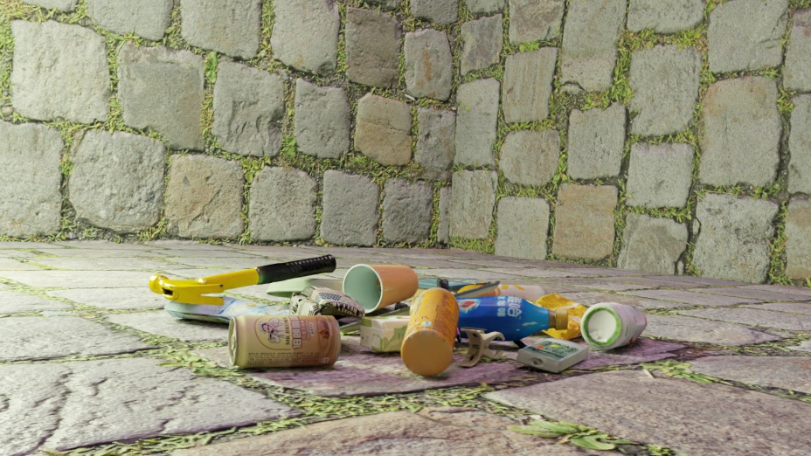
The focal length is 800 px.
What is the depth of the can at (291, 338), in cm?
89.4
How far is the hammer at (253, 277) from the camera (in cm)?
124.8
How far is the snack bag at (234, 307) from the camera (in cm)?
118.1
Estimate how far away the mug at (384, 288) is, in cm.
131.1
